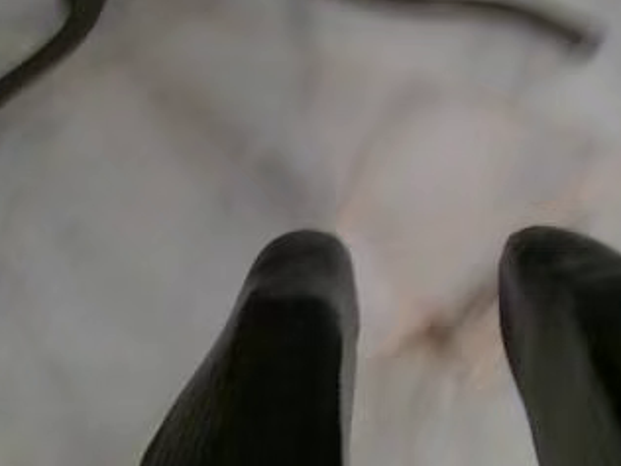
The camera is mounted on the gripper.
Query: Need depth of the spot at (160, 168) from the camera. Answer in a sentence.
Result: It's about 814mm away.
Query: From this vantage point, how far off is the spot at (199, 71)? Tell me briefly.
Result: 829mm.
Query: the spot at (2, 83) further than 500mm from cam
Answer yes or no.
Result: yes
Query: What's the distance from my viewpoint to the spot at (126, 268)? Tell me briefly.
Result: Approximately 795mm.
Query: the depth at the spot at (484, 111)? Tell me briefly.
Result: 762mm.
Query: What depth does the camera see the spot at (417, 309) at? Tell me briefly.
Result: Maybe 703mm.
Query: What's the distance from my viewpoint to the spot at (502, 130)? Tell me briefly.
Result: 753mm.
